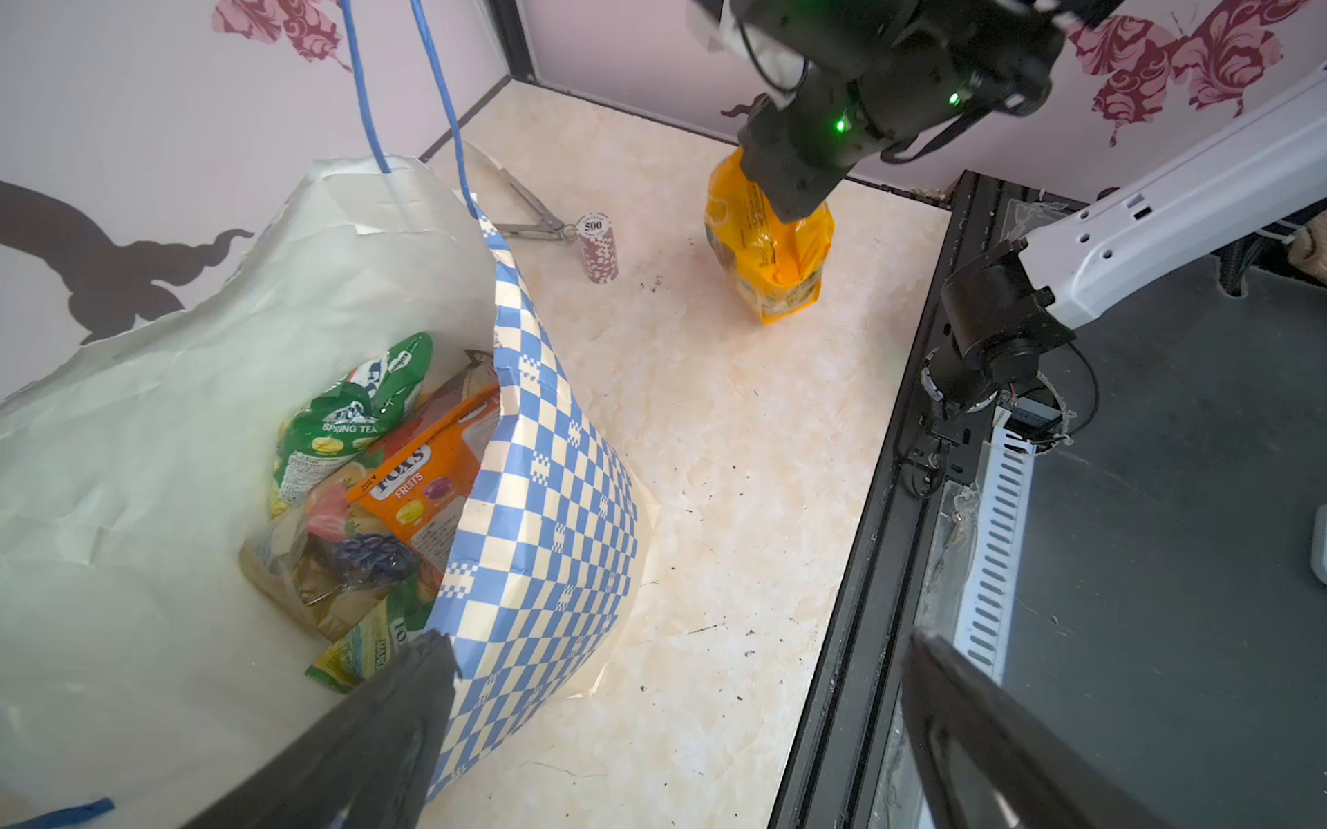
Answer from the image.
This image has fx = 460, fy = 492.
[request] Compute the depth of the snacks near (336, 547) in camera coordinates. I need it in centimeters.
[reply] Roughly 31.2 centimeters.
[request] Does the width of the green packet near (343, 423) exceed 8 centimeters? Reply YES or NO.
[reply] NO.
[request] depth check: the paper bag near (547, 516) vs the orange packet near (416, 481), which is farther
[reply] The orange packet.
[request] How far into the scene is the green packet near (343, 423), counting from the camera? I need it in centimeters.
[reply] Roughly 32.6 centimeters.
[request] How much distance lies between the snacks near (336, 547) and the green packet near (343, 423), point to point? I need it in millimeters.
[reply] Roughly 79 millimeters.
